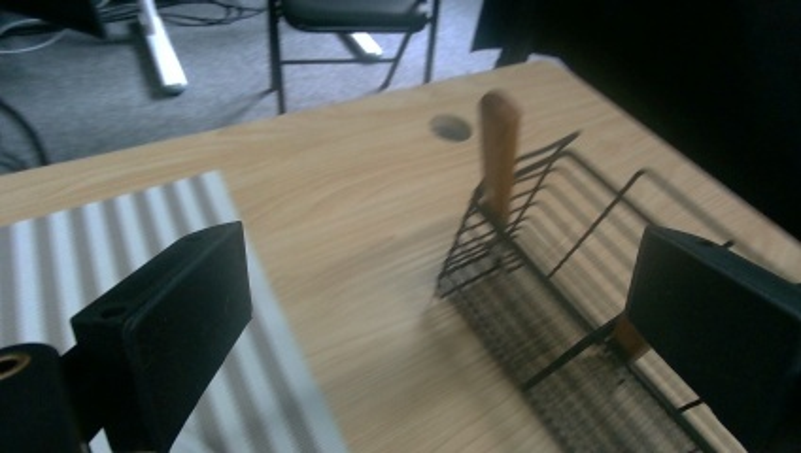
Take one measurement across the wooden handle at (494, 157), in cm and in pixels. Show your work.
Real size ≈ 1.3 cm
Opposite edges: (482, 157), (514, 157)
Size in the image = 514 - 482 = 32 px
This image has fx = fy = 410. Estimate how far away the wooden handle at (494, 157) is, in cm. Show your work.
Depth = focal length × real size / size in the image = 410 × 1.3 / 32 = 16.7 cm
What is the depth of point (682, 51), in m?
1.194
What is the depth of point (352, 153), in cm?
41.5
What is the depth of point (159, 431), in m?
0.062
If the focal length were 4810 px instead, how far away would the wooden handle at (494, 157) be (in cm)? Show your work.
Depth = focal length × real size / size in the image = 4810 × 1.3 / 32 = 195.4 cm
